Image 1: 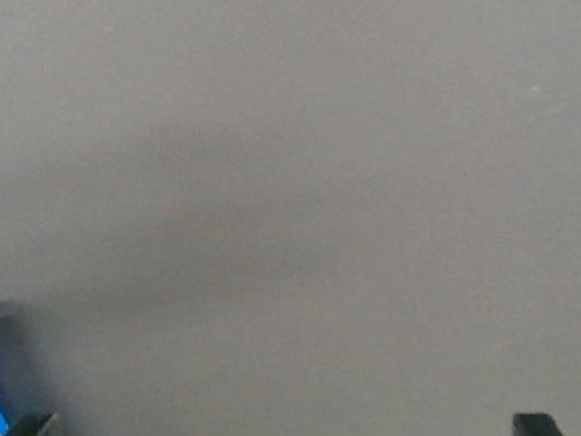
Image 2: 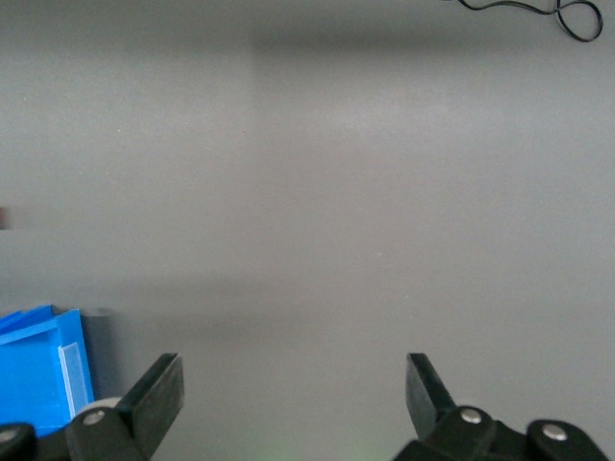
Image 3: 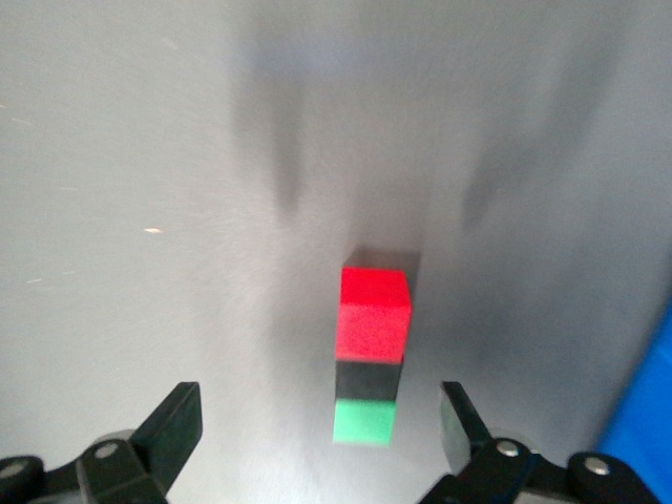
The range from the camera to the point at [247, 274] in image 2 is 63.3 centimeters.
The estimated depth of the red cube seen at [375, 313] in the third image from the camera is 19.5 centimeters.
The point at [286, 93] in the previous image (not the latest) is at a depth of 58.1 centimeters.
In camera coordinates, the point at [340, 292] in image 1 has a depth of 65.0 centimeters.
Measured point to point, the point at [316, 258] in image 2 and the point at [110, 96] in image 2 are 40.8 centimeters apart.
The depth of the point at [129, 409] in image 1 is 70.3 centimeters.
